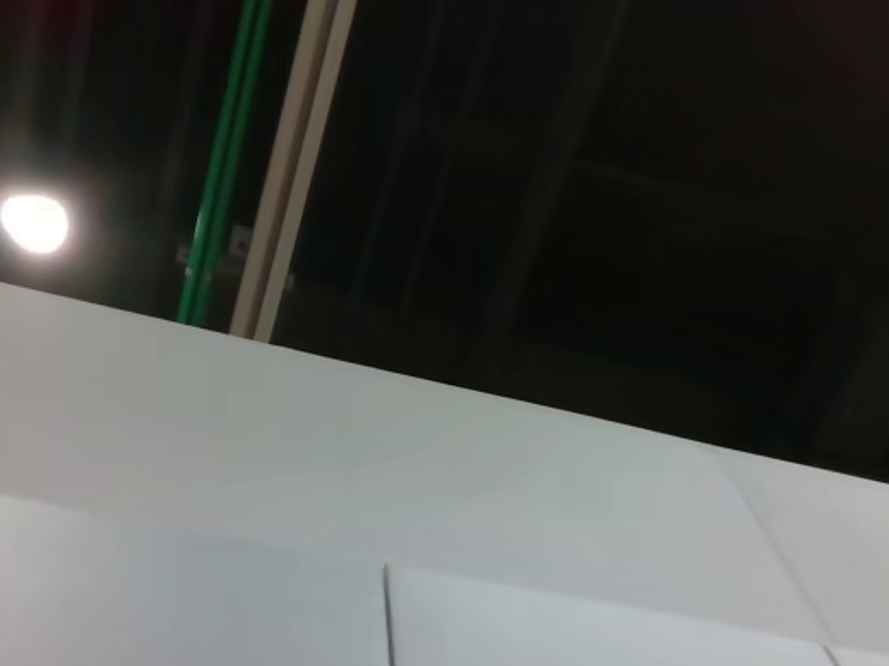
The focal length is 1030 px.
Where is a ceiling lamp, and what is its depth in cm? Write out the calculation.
Position in the image: (35, 220)
Opposite edges: (0, 224), (69, 224)
Apparent size = 69 − 0 = 69 px
Actual size ≈ 14.3 cm
Distance = focal length × actual size / apparent size = 1030 × 14.3 / 69 = 213.5 cm
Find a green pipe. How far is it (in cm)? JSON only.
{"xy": [233, 151], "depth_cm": 222.5}
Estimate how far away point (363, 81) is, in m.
2.17
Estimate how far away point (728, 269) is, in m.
2.52
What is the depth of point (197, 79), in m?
2.14
